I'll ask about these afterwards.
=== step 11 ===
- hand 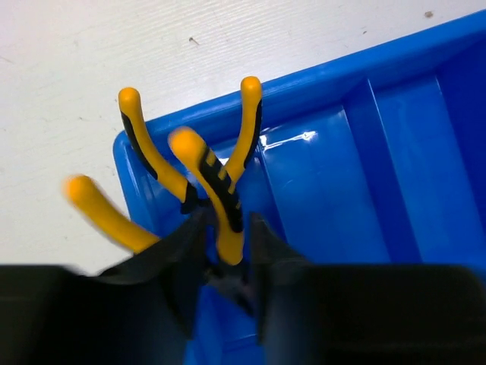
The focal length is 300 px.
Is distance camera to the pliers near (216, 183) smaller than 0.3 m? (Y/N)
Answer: Y.
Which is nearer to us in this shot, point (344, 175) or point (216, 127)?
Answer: Point (216, 127).
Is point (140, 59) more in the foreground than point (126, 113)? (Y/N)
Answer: N.
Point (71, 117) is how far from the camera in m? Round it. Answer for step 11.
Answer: 0.27 m.
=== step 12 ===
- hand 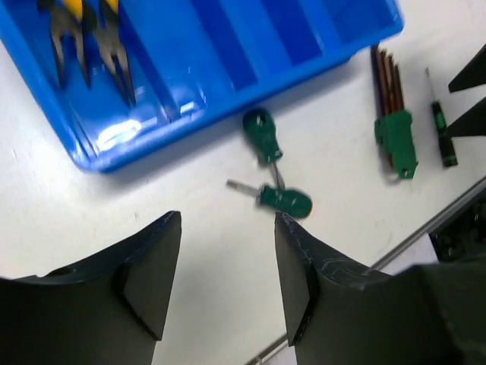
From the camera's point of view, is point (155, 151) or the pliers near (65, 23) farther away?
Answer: Point (155, 151).
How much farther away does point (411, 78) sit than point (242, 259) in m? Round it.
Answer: 0.09 m.
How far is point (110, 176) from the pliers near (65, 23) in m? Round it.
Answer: 0.14 m.
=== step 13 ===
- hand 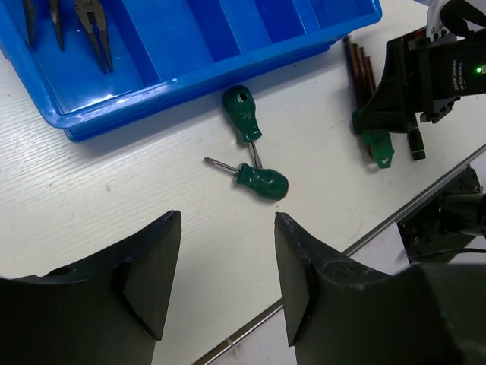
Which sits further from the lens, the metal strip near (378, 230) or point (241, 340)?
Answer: The metal strip near (378, 230).
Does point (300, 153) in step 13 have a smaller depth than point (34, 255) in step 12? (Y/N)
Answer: N.
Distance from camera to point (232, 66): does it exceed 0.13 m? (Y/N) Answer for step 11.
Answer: Y.
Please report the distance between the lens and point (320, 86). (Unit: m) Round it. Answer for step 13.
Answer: 0.39 m.
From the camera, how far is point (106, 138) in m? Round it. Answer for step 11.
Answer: 0.27 m.
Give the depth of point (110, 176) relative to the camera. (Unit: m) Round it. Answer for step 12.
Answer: 0.29 m.
